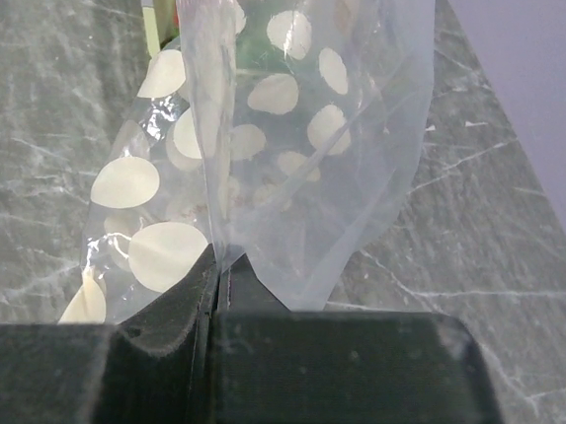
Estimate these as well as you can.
[request] What is the true 3D distance from point (x=29, y=300) to point (x=522, y=142)? (Unit: millimetres) Use a full sentence.
[reply] Point (x=29, y=300) and point (x=522, y=142) are 686 mm apart.
[request] how far apart point (x=534, y=279) and point (x=562, y=120)
(Unit: millimetres) Use a full sentence.
[reply] The estimated distance from point (x=562, y=120) to point (x=534, y=279) is 227 mm.
[request] i need the depth for point (x=534, y=279)
(Unit: millimetres) Use a full sentence.
[reply] Seen from the camera, point (x=534, y=279) lies at a depth of 586 mm.
[request] Length of the straight line joining point (x=455, y=56) and point (x=18, y=247)? (Unit: millimetres) Use a full sentence.
[reply] The estimated distance from point (x=18, y=247) to point (x=455, y=56) is 657 mm.
